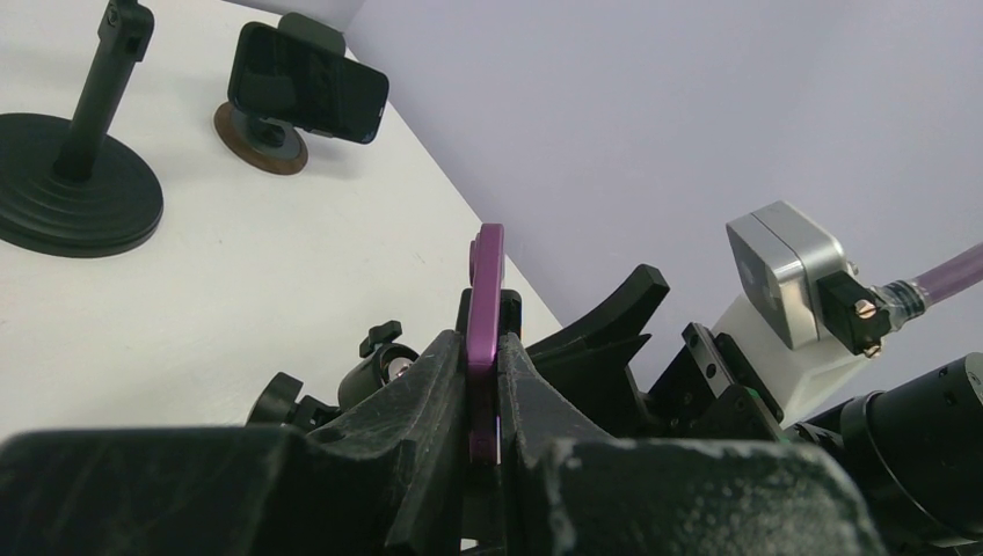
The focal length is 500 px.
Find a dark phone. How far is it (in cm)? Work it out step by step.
Position in the image: (298, 86)
Opposite edges: (233, 63), (385, 103)
Apparent size = √((385 − 233)² + (103 − 63)²) = 157 px
Actual size ≈ 14.5 cm
Depth = focal length × actual size ÷ apparent size = 500 × 14.5 ÷ 157 = 46.2 cm
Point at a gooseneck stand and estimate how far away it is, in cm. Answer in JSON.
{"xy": [80, 188], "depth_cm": 33.1}
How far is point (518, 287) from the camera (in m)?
0.717
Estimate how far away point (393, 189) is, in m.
0.632
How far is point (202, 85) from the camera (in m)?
0.494
